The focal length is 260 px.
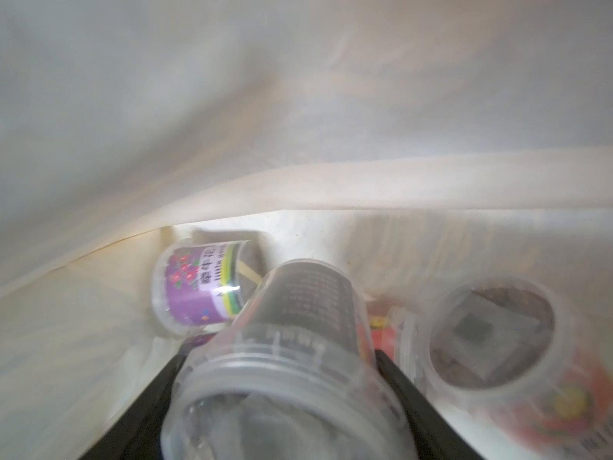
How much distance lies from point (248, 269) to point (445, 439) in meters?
0.155

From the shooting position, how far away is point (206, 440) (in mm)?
65

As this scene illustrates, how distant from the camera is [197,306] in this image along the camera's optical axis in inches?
7.19

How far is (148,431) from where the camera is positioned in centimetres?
5.8

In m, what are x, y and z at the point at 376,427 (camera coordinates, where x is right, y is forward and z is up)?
(0.016, 0.064, -0.044)

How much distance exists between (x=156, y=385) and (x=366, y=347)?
6.4 centimetres

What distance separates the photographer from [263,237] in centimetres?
22.3

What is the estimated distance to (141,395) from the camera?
64 mm

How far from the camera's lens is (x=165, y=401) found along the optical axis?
0.066 metres

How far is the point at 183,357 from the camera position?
3.11 inches

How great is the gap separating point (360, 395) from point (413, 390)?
1.7 centimetres

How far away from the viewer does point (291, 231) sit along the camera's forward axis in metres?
0.221

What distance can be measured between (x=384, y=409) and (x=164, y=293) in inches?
6.96

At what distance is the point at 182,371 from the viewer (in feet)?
0.229

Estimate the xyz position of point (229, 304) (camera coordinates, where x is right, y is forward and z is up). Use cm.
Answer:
(-5.5, 17.9, -4.9)

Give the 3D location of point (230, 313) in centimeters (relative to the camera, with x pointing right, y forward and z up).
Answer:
(-5.5, 18.0, -5.5)
